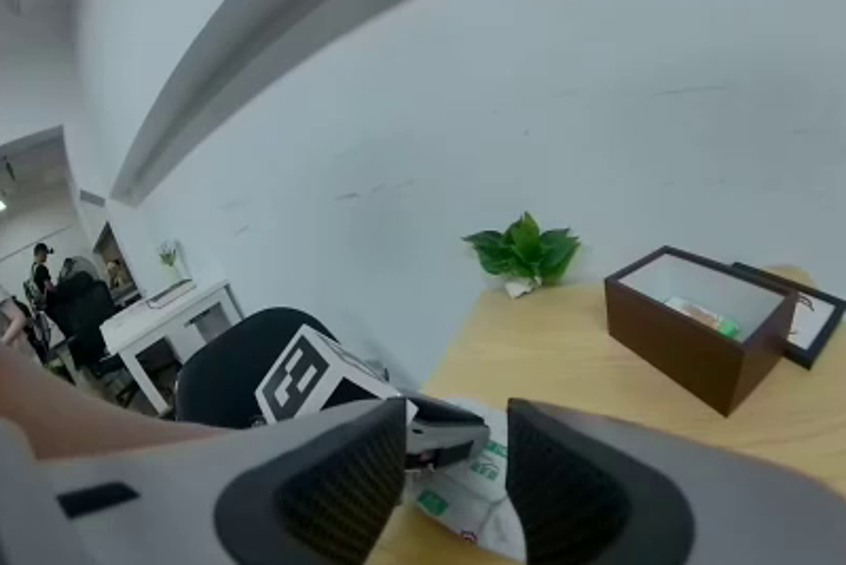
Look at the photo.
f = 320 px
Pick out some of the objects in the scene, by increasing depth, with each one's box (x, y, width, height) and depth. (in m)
white cardboard box: [256, 326, 144, 97], 0.187 m
white green plastic packet: [406, 396, 121, 167], 0.243 m
brown box: [605, 248, 192, 167], 0.249 m
green potted plant: [463, 212, 117, 86], 0.571 m
black chair: [176, 307, 158, 123], 0.620 m
green potted plant: [157, 239, 29, 42], 1.520 m

